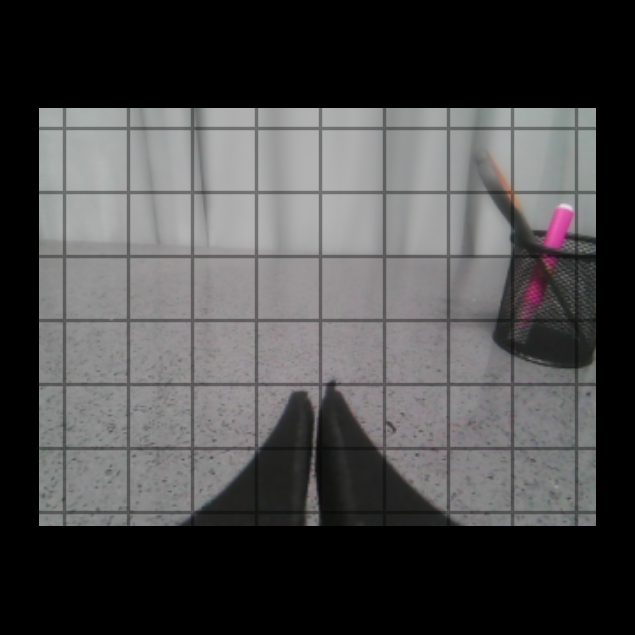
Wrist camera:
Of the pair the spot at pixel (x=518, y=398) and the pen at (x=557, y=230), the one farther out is the pen at (x=557, y=230).
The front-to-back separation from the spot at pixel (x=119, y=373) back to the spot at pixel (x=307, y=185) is 34.0 cm.
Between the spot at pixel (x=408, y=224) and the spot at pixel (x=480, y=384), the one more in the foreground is the spot at pixel (x=480, y=384).
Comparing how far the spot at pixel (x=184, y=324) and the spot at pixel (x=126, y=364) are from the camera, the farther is the spot at pixel (x=184, y=324).
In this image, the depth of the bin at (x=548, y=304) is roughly 34.6 cm.
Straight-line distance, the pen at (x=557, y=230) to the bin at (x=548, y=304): 7.5 cm.
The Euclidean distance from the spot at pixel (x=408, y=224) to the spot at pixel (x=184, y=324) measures 41.0 cm.
